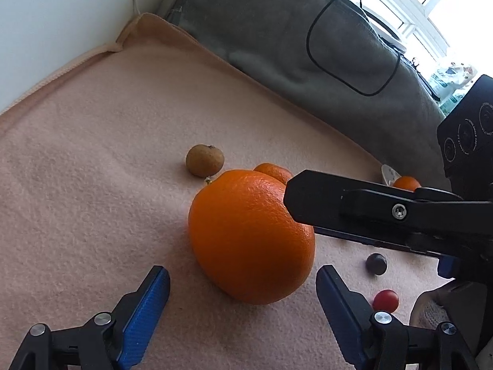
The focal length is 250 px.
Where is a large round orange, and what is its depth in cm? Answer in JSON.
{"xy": [247, 242], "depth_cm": 10.6}
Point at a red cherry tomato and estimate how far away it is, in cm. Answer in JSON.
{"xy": [387, 301], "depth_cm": 18.2}
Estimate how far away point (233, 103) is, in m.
0.280
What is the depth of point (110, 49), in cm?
21.2
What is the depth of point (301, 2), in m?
0.249
